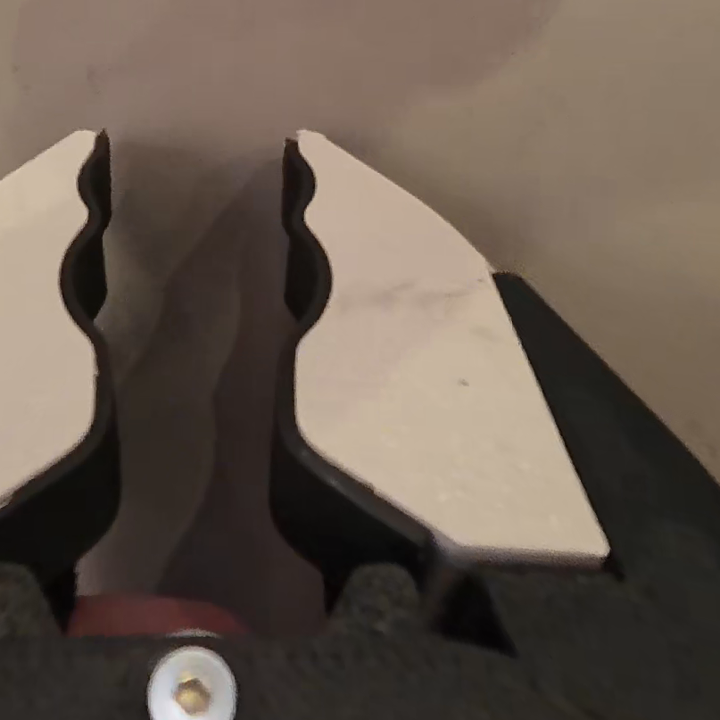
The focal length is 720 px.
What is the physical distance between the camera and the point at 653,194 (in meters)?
0.151

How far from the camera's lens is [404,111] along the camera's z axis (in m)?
0.145

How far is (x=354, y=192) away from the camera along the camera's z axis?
107mm

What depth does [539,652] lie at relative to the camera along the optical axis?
0.217 feet

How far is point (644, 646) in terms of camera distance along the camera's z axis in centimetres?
6.9

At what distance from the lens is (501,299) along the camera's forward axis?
0.311ft

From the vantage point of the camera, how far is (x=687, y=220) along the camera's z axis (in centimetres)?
15.2

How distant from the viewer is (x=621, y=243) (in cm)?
15.1

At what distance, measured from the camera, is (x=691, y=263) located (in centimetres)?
15.3
